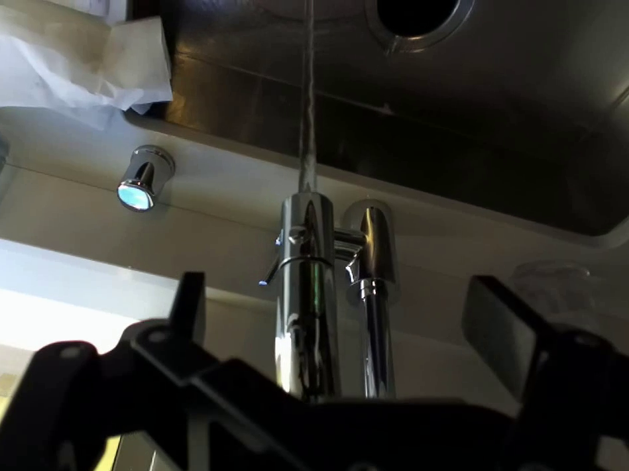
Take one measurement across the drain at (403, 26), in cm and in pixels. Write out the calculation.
Physical size ≈ 10.0 cm
Opposite edges: (369, 26), (458, 26)
Apparent size = 458 - 369 = 89 px
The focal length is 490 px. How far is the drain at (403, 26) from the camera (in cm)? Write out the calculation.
Depth = focal length · physical size / apparent size = 490 · 10.0 / 89 = 55.1 cm
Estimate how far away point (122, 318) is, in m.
0.569
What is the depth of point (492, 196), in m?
0.573
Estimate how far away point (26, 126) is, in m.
0.502
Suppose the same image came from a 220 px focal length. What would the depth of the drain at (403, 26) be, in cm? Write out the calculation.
Depth = focal length · physical size / apparent size = 220 · 10.0 / 89 = 24.7 cm
